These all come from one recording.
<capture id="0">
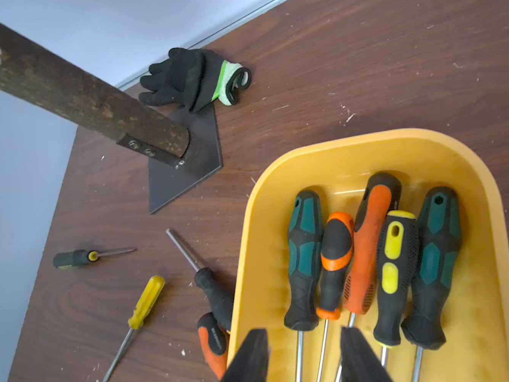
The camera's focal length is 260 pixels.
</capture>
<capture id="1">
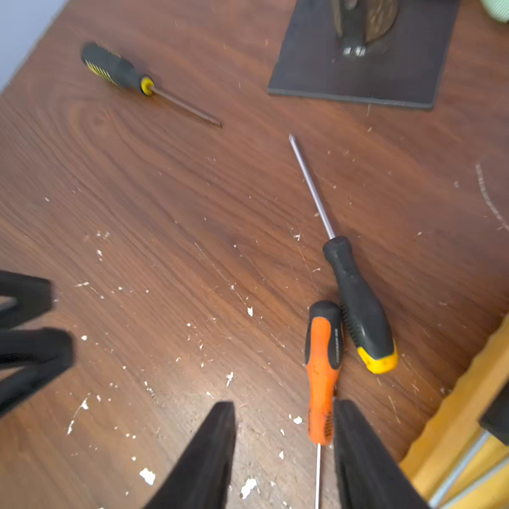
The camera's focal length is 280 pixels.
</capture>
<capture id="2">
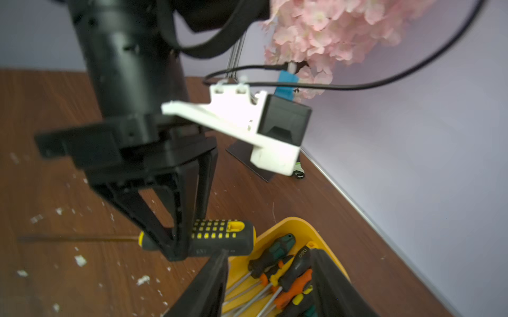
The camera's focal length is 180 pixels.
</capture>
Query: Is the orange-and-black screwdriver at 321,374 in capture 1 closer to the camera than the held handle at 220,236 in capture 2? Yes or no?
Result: no
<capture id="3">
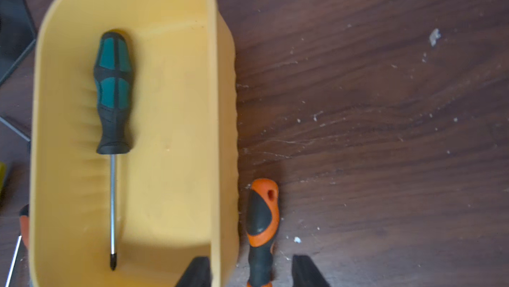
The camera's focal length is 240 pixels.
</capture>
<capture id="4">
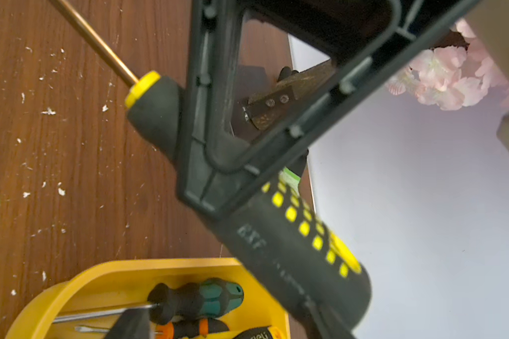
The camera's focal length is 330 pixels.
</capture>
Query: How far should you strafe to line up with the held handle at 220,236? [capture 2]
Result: left 3.5 cm
